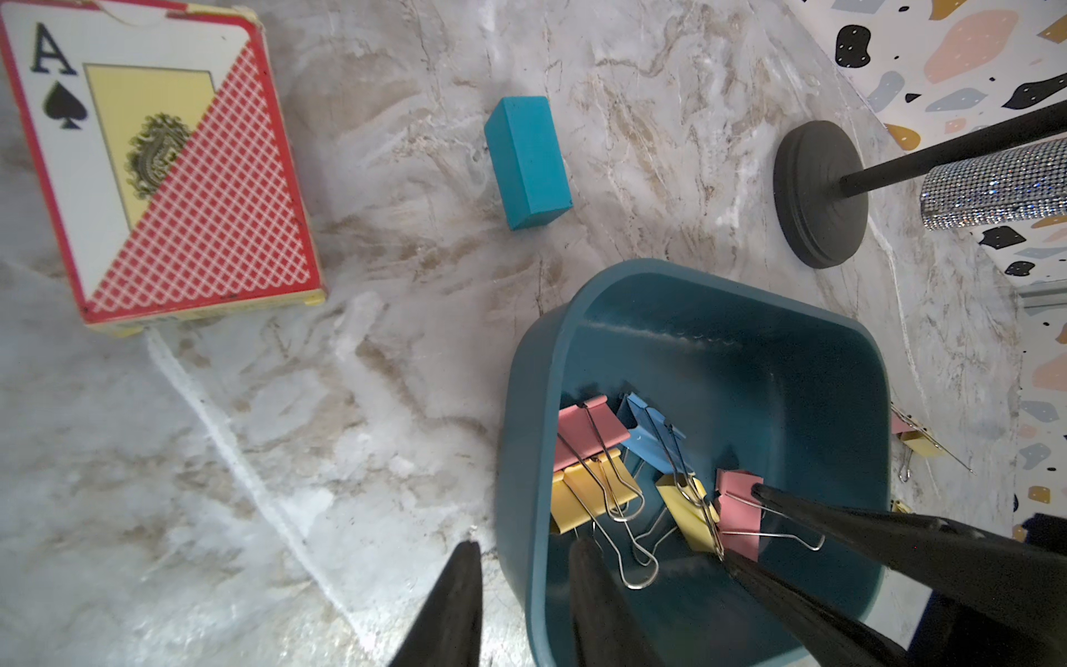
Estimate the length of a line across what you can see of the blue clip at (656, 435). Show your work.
Actual size ≈ 2.7 cm
Edge pixels: (640, 457), (666, 422)
Apparent size = √((666 − 640)² + (457 − 422)²) = 44 px
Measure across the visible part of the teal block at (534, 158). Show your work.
Actual size ≈ 3.3 cm
Edge pixels: (493, 168), (560, 152)
Apparent size = √((560 − 493)² + (168 − 152)²) = 69 px
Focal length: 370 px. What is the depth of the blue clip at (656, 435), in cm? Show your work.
Distance from the camera = focal length × actual size ÷ apparent size = 370 × 2.7 ÷ 44 = 22.7 cm
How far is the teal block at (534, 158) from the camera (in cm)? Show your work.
Distance from the camera = focal length × actual size ÷ apparent size = 370 × 3.3 ÷ 69 = 17.7 cm
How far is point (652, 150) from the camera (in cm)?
24.3
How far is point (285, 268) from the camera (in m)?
0.133
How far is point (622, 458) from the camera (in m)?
0.217
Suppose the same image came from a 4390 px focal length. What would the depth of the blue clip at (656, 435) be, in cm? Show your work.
Distance from the camera = focal length × actual size ÷ apparent size = 4390 × 2.7 ÷ 44 = 269.4 cm
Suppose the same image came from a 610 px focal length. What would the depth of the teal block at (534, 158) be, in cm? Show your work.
Distance from the camera = focal length × actual size ÷ apparent size = 610 × 3.3 ÷ 69 = 29.2 cm
